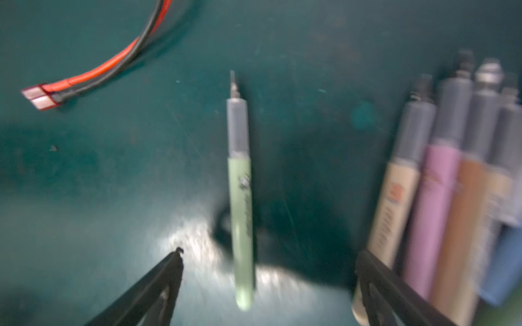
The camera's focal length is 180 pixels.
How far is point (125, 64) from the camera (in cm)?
11.6
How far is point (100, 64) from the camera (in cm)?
12.0
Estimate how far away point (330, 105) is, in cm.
10.5
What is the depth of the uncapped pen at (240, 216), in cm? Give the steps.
True span ≈ 12.9 cm
Opposite edges: (236, 84), (244, 310)
Span in pixels = √((244 - 236)² + (310 - 84)²) = 226 px
Depth = focal length · true span / span in pixels = 180 · 12.9 / 226 = 10.3 cm
